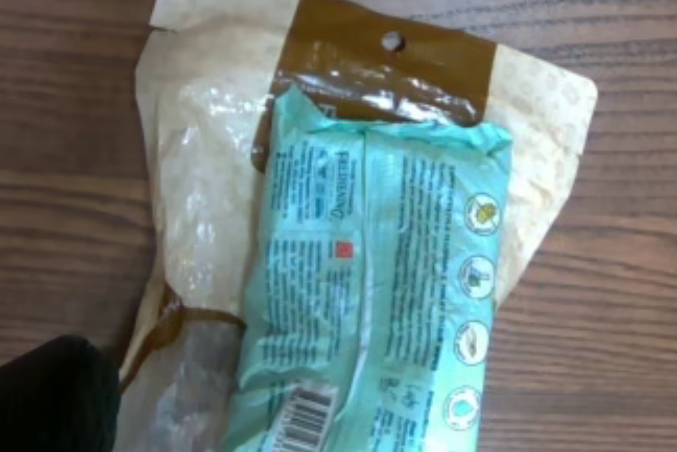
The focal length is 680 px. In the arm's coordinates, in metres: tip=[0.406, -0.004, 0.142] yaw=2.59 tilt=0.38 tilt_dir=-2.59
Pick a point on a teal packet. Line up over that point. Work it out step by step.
Teal packet: at (381, 212)
Going straight down, the gripper lands at: (364, 208)
Error right in the image ≈ 0.005 m
Error up in the image ≈ 0.000 m
Image right, in the arm's axes = (cos(yaw), sin(yaw)) = (cos(2.59), sin(2.59)) = (-0.852, 0.524)
Image up, in the arm's axes = (-sin(yaw), cos(yaw)) = (-0.524, -0.852)
Move = error right × image right + error up × image up = 0.005 × (-0.852, 0.524) + 0.000 × (-0.524, -0.852) = (-0.004, 0.003) m
New position = tip + move = (0.406, -0.004) + (-0.004, 0.003) = (0.402, -0.001) m
Length of the move = √((-0.004)² + 0.003²) = 0.005 m
Lined up to begin with (within 0.02 m)? 0.005 < 0.02, so yes
